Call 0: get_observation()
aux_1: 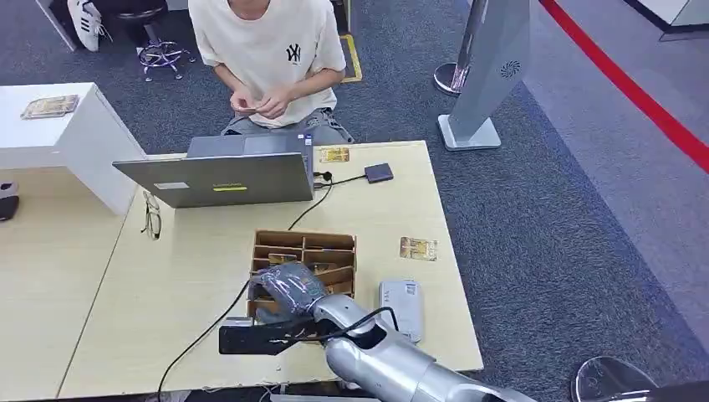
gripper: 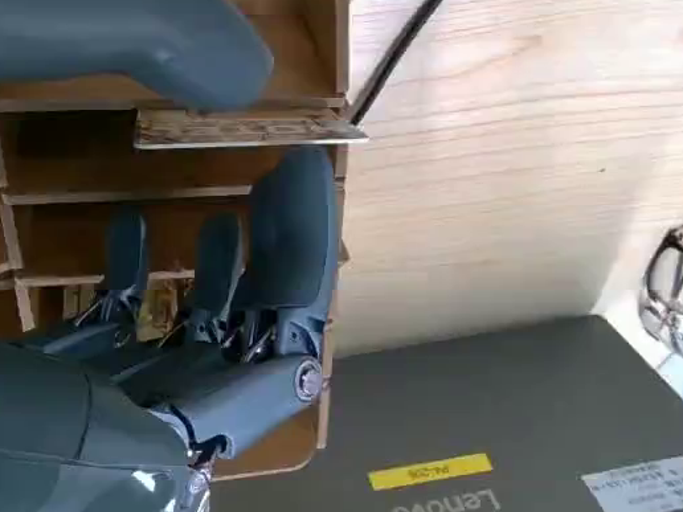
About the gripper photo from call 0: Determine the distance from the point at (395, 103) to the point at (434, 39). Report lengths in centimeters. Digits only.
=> 3.5
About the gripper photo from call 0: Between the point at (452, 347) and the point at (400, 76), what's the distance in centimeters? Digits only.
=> 23.6
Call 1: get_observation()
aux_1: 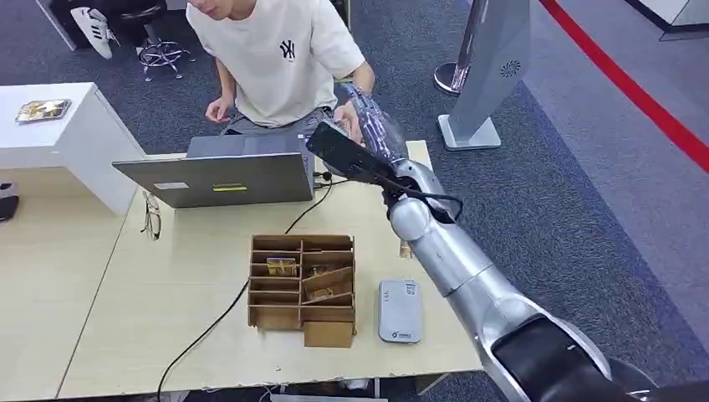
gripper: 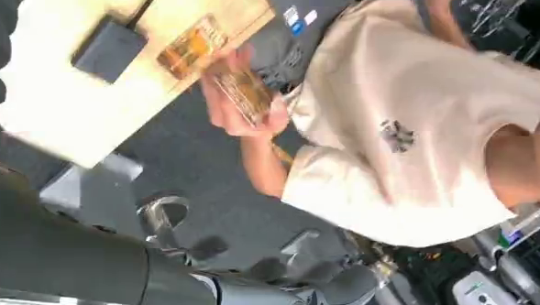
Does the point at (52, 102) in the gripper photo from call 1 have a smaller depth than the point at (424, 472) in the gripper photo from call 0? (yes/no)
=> no
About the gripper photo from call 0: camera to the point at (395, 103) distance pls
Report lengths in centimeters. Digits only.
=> 27.5
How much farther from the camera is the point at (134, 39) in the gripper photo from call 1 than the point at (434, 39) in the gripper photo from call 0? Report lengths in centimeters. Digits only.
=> 17.5
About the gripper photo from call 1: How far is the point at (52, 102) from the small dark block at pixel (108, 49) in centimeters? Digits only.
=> 9.3
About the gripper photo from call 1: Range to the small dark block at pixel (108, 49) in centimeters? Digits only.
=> 42.1
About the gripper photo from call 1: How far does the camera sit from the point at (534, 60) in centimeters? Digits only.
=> 199.3
